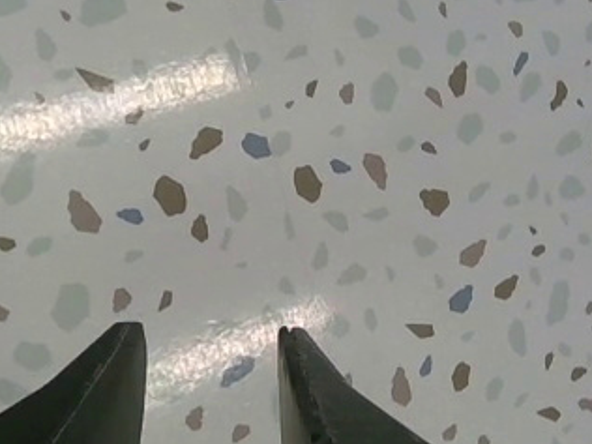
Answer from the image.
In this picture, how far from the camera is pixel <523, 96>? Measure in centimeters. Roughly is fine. Roughly 43 cm.
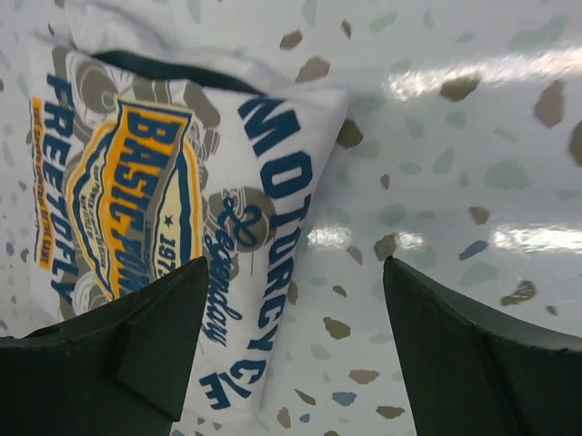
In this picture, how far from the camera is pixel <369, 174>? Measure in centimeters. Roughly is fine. Roughly 20 cm.
